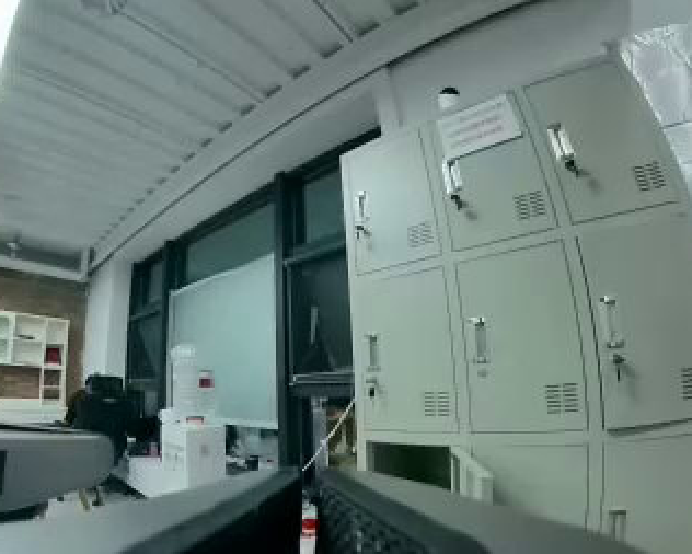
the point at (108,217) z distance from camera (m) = 3.09
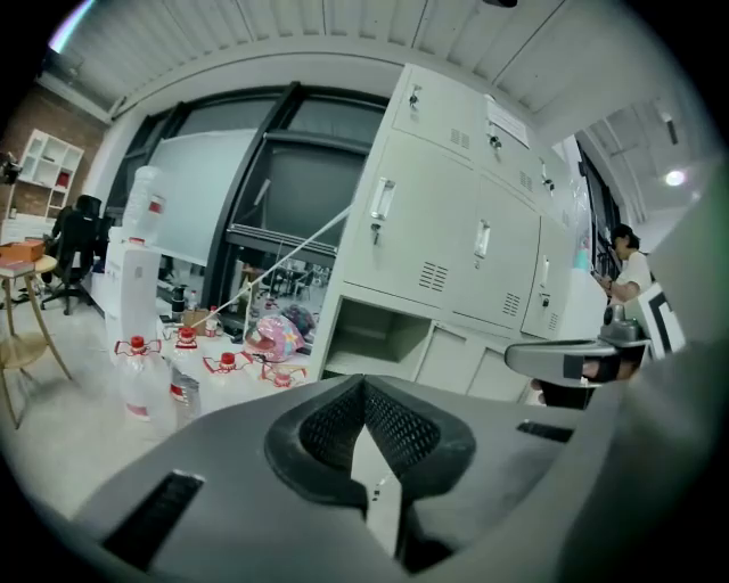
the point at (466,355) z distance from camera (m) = 0.33
